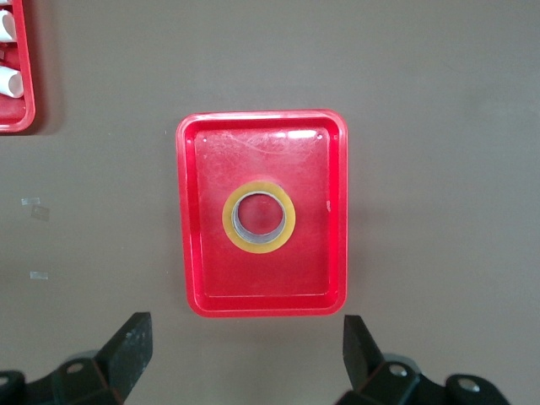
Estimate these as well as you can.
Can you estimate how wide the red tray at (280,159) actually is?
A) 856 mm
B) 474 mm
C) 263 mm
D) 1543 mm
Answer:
C) 263 mm
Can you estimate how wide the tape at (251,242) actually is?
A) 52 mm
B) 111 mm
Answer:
B) 111 mm
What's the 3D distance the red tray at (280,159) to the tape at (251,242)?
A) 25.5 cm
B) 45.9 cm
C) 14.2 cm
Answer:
C) 14.2 cm
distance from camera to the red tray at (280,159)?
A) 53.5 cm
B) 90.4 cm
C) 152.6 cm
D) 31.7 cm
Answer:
A) 53.5 cm
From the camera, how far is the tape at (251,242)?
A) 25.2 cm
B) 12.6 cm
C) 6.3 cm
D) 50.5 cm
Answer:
D) 50.5 cm
